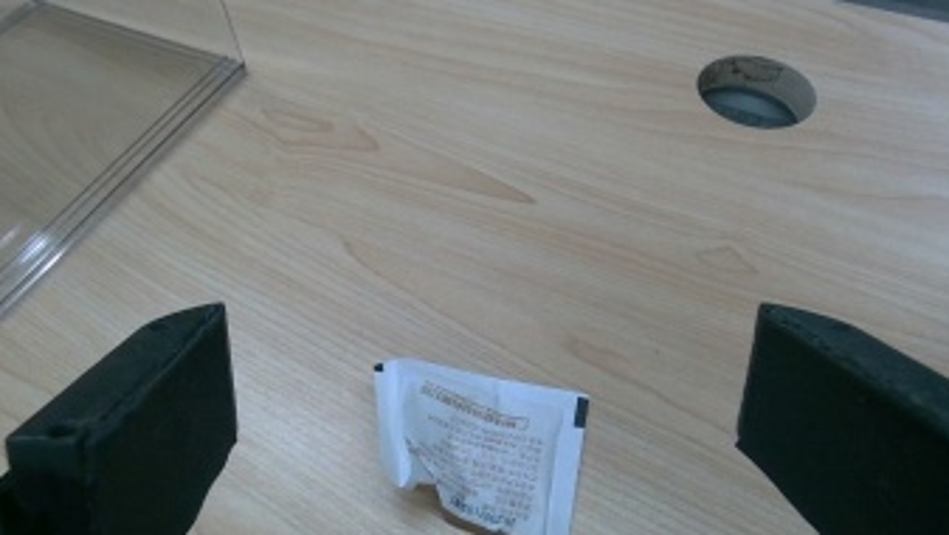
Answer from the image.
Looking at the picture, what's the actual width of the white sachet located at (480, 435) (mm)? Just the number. 58
